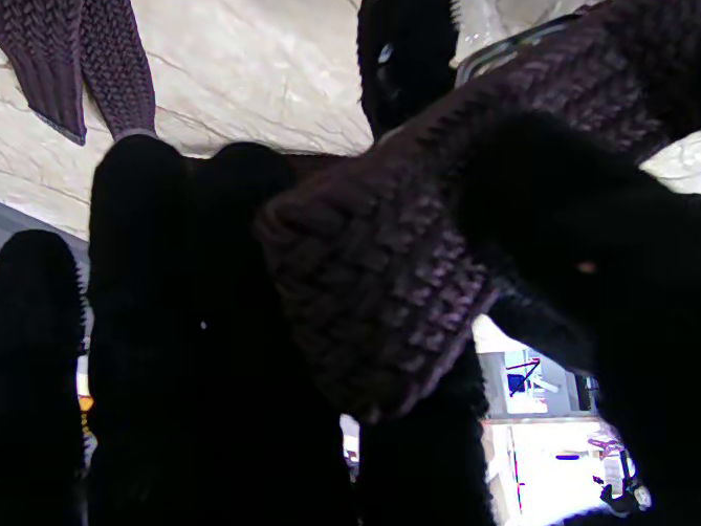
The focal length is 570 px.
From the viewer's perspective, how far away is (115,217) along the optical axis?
0.094 m

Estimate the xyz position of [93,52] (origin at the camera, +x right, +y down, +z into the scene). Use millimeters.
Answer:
(-115, -94, 240)

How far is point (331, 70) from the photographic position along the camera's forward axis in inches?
11.18

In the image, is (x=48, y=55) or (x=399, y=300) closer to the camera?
(x=399, y=300)

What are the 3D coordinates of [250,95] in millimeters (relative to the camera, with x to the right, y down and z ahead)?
(-53, -89, 298)

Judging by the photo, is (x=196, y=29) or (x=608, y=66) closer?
(x=608, y=66)

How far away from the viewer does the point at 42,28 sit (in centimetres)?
19.6

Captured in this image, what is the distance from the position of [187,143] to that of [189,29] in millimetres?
94

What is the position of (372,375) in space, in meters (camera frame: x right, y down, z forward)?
(0.003, 0.019, 0.098)

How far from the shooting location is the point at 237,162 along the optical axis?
0.336ft

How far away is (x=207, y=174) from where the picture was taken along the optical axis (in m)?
0.102

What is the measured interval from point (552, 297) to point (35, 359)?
0.276ft

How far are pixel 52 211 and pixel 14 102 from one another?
13.8 centimetres

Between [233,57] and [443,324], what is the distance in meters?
0.214

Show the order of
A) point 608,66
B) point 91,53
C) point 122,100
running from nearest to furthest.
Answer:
point 608,66 → point 91,53 → point 122,100

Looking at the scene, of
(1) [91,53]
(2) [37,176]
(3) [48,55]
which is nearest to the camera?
(3) [48,55]

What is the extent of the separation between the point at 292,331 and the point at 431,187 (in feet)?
0.107

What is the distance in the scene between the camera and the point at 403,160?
9.4cm

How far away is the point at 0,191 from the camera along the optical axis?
38.2 centimetres

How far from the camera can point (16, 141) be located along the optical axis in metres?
0.327

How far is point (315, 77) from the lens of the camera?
28.7 cm

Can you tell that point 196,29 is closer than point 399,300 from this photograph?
No
